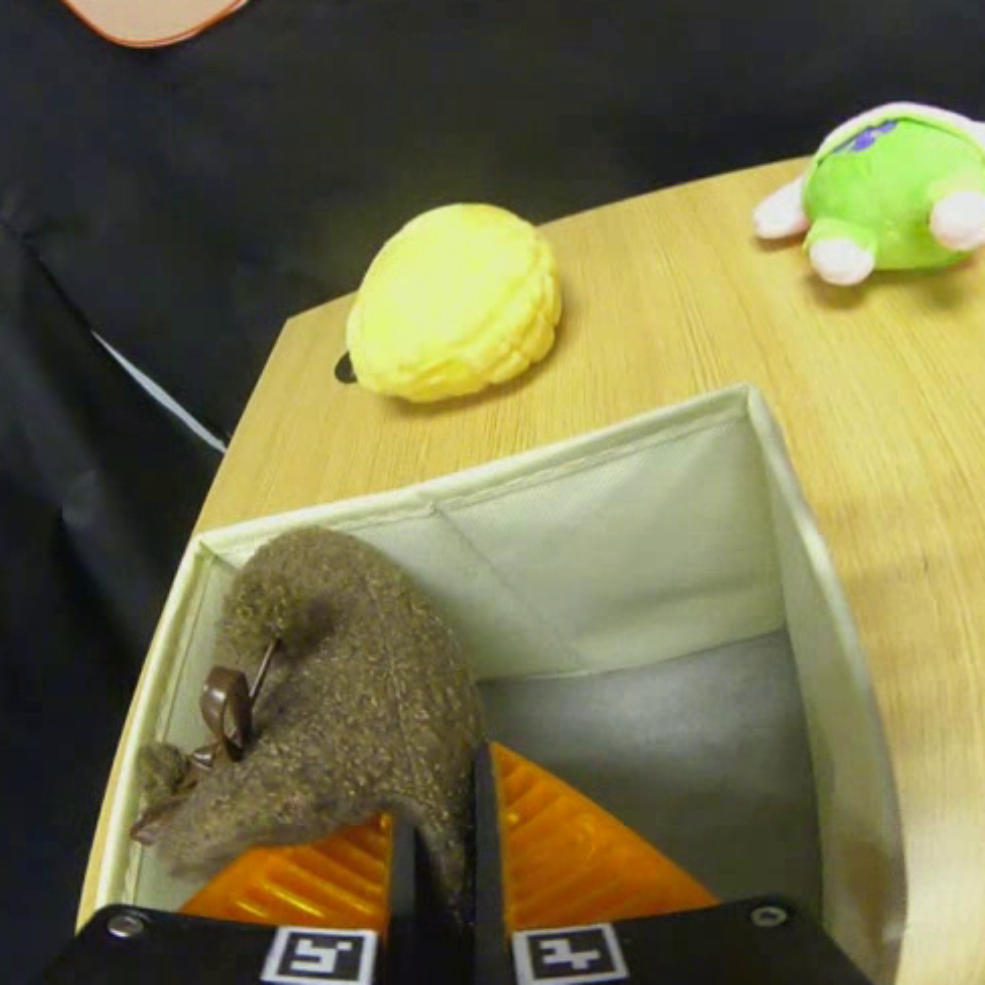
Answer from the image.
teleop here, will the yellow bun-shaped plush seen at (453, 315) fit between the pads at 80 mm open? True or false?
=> False
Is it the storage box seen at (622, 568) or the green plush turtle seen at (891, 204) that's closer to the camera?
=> storage box
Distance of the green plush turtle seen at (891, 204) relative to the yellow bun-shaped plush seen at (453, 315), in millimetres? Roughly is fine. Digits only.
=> 284
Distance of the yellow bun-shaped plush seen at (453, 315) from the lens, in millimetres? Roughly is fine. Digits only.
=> 408
